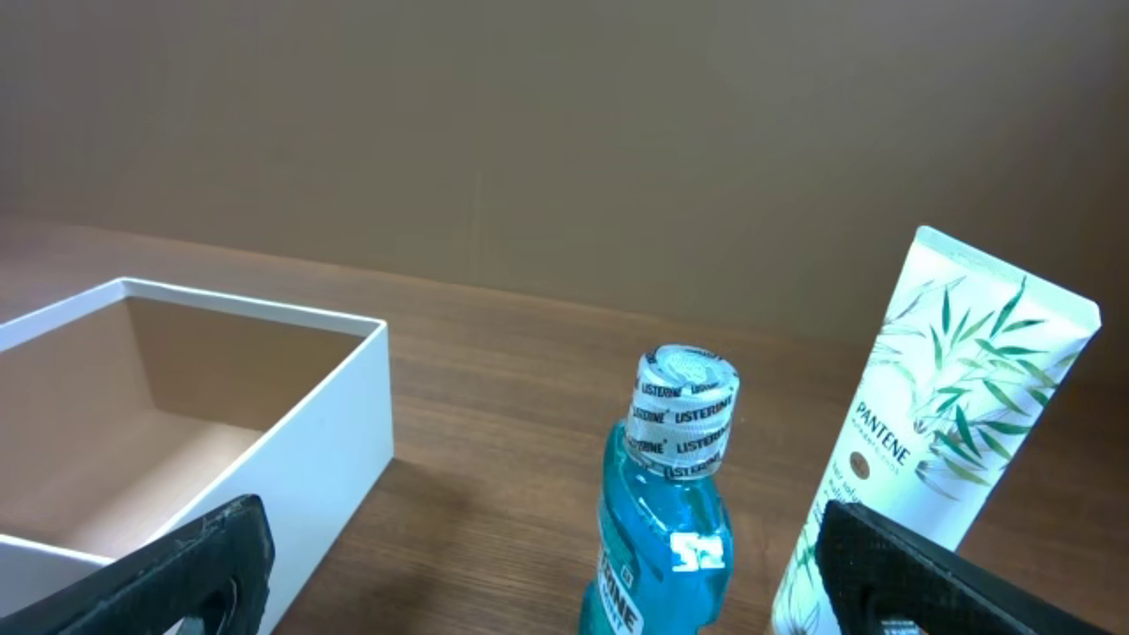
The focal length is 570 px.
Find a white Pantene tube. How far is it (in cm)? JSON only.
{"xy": [944, 397], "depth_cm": 18.7}
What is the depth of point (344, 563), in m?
0.303
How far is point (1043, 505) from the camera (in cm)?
39.6
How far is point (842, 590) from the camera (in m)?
0.088
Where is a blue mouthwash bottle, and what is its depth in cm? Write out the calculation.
Pixel: (662, 530)
Opposite edges: (603, 485), (723, 503)
Size in pixels = √((723 - 603)² + (503 - 485)²) = 121 px
Physical size ≈ 4.0 cm
Depth = focal length × physical size / size in pixels = 570 × 4.0 / 121 = 18.8 cm
